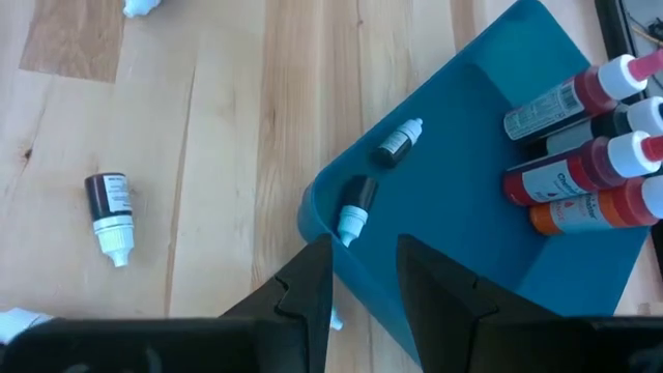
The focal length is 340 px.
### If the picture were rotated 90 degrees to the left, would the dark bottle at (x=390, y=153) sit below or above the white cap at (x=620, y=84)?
below

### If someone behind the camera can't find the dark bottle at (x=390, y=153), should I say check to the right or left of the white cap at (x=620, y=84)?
left

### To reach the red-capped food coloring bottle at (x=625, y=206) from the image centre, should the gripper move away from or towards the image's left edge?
away from

